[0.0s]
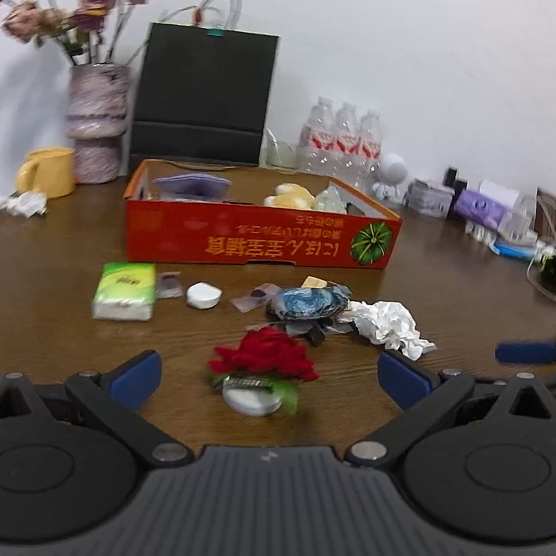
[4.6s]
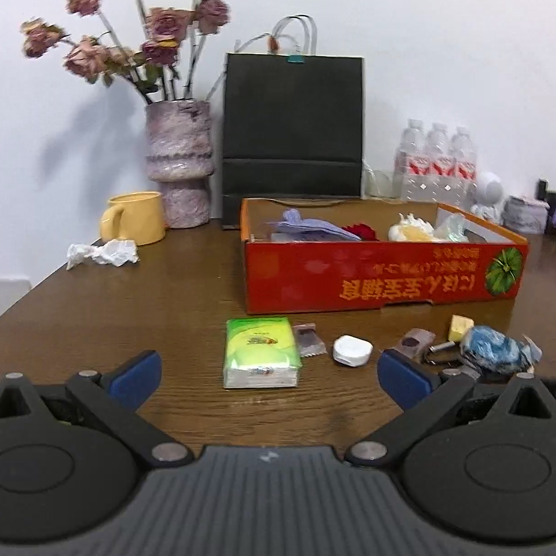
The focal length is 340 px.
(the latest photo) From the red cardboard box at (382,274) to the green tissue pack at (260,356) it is 14.8 centimetres.
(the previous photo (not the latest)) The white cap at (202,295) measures 2.9 centimetres across.
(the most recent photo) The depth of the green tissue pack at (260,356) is 22.2 centimetres.
